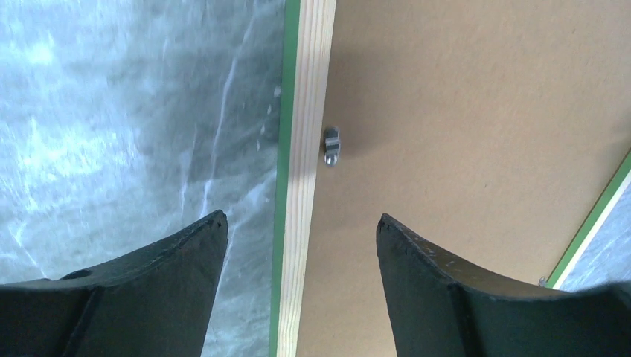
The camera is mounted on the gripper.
| the spot at pixel [66, 62] to the spot at pixel [302, 71] straight line (cm) | 9.3 |
| the spot at pixel [222, 257] camera distance (cm) | 14.1 |
| the spot at pixel [53, 318] depth (cm) | 5.1 |
| camera-to-spot at pixel [181, 84] distance (cm) | 14.1 |
| camera range to the spot at pixel [602, 198] (cm) | 31.1 |
| depth reading for the spot at pixel [302, 71] (cm) | 14.5 |
| Distance (the spot at pixel [53, 318], the spot at pixel [602, 198]) (cm) | 41.5 |
| the spot at pixel [66, 62] z-depth (cm) | 12.2 |
